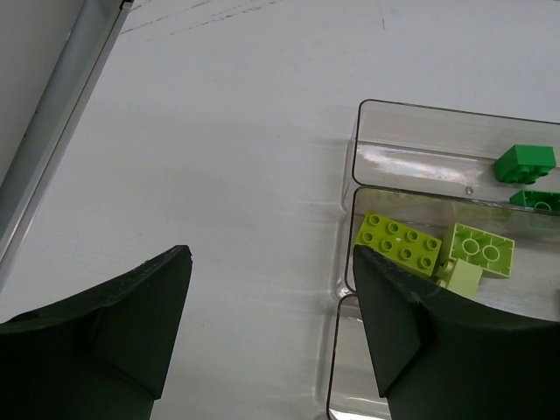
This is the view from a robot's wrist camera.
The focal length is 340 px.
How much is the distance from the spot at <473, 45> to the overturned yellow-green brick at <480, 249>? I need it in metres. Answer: 0.237 m
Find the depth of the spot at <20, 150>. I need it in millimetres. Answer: 395 mm
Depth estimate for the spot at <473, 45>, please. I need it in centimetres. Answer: 36.4 cm
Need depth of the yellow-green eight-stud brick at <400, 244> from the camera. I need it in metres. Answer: 0.269 m
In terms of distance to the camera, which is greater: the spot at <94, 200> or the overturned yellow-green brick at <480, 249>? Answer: the spot at <94, 200>
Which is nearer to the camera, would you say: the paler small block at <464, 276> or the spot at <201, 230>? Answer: the paler small block at <464, 276>
